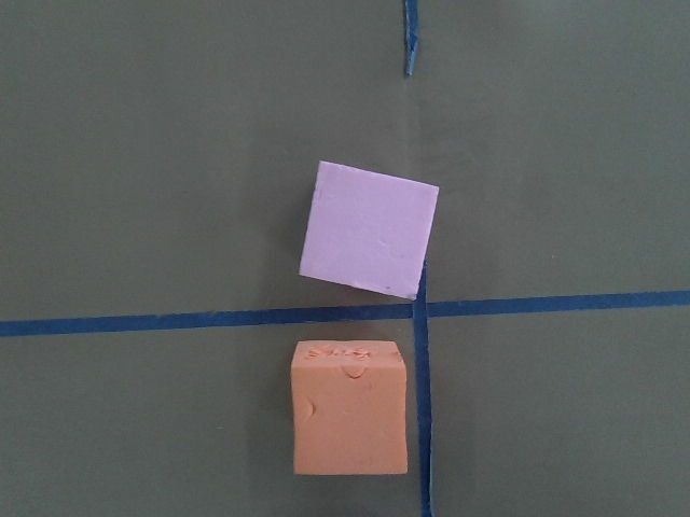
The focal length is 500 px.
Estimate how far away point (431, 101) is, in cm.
31.1
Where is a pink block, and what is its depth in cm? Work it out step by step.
Location: (370, 218)
Edges: (310, 217), (426, 243)
Size in pixels = √((426 - 310)² + (243 - 217)²) = 119 px
True size ≈ 6.1 cm
Distance = focal length × true size / size in pixels = 500 × 6.1 / 119 = 25.6 cm
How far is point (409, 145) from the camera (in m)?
0.313
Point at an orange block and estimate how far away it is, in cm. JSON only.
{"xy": [348, 382], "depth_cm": 25.9}
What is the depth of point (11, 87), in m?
0.303
